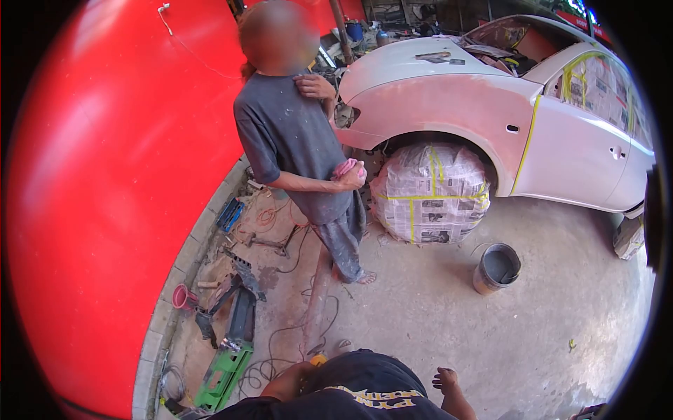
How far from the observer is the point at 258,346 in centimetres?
143.3

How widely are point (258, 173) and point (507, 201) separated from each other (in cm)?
206.1

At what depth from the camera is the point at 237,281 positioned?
1561 mm

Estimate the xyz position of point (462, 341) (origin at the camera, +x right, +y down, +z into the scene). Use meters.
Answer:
(0.872, 0.837, 1.084)

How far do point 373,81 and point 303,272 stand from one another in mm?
1551

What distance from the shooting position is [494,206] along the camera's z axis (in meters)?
1.552

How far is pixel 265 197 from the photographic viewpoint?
249.7 centimetres

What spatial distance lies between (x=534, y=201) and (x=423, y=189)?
1.352 meters

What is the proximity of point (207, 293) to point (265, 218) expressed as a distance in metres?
1.063

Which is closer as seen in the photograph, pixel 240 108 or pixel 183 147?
pixel 240 108

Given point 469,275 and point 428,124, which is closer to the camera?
point 428,124

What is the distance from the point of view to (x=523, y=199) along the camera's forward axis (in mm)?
1473

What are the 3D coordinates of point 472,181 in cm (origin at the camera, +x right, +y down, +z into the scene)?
(78.9, -21.2, 102.4)

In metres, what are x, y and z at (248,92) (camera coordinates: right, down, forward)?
(-0.262, -0.388, 0.534)

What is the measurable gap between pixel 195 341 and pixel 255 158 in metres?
2.020

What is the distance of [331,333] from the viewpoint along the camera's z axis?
141.8 cm

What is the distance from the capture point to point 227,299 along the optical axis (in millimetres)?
1639

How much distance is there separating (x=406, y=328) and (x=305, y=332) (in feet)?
2.270

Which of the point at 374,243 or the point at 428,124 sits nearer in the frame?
the point at 428,124

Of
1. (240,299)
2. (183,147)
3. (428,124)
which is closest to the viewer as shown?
(428,124)

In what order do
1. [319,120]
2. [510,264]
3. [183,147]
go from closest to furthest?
[319,120], [510,264], [183,147]

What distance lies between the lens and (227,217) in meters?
2.448

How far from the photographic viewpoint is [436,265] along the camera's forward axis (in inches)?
59.18
